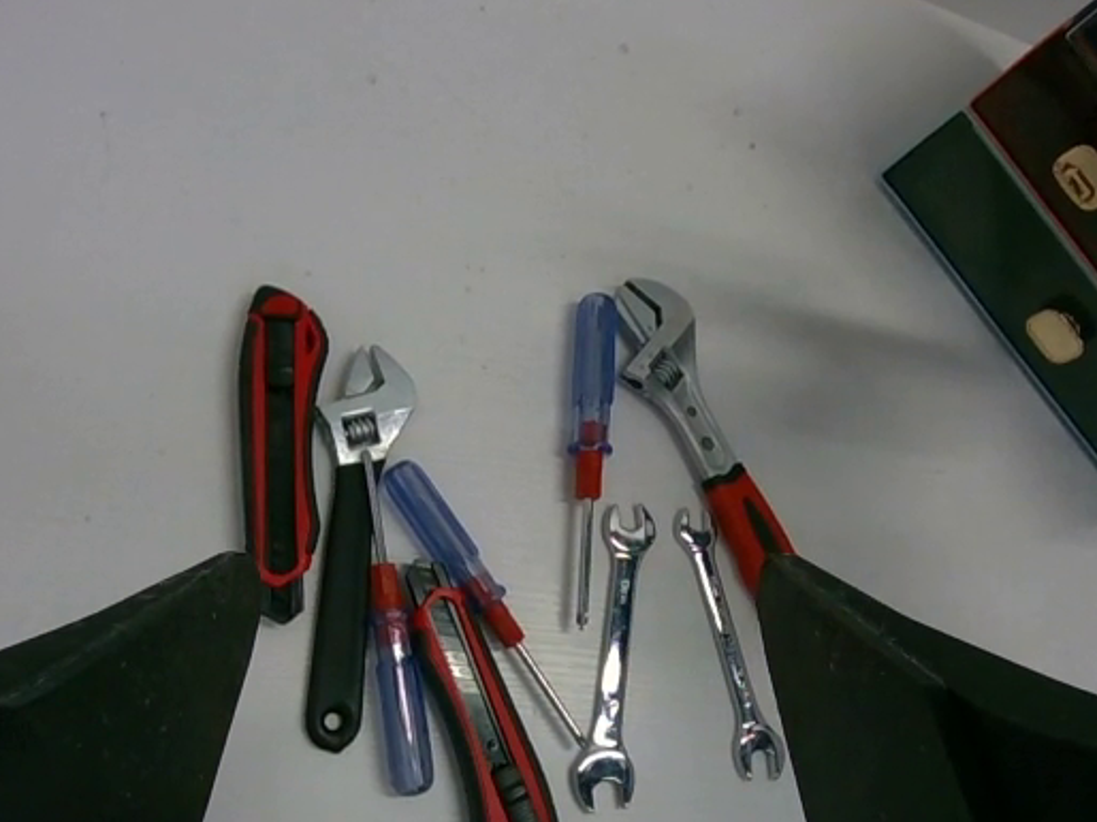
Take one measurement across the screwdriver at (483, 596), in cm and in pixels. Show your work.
True size ≈ 15.7 cm
Opposite edges: (395, 468), (583, 740)
Apparent size = sqrt((583 - 395)^2 + (740 - 468)^2) = 331 px
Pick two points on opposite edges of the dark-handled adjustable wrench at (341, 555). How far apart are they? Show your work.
True size ≈ 18.3 cm
Opposite edges: (310, 736), (377, 347)
Apparent size = sqrt((377 - 310)^2 + (736 - 347)^2) = 395 px
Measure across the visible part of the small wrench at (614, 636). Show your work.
True size ≈ 12.7 cm
Opposite edges: (602, 779), (624, 526)
Apparent size = sqrt((624 - 602)^2 + (779 - 526)^2) = 254 px
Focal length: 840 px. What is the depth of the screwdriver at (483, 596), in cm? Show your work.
Distance = focal length * true size / apparent size = 840 * 15.7 / 331 = 39.8 cm
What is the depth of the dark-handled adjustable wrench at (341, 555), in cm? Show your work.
Distance = focal length * true size / apparent size = 840 * 18.3 / 395 = 38.9 cm
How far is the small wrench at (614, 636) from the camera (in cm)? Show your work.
Distance = focal length * true size / apparent size = 840 * 12.7 / 254 = 42.0 cm
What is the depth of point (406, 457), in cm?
41.0
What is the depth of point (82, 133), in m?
0.40
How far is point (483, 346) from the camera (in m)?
0.44
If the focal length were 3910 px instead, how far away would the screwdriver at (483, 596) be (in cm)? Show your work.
Distance = focal length * true size / apparent size = 3910 * 15.7 / 331 = 185.5 cm
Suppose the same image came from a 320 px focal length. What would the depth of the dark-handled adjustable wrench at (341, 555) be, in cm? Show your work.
Distance = focal length * true size / apparent size = 320 * 18.3 / 395 = 14.8 cm
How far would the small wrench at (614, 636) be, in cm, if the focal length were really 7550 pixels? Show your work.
Distance = focal length * true size / apparent size = 7550 * 12.7 / 254 = 377.5 cm
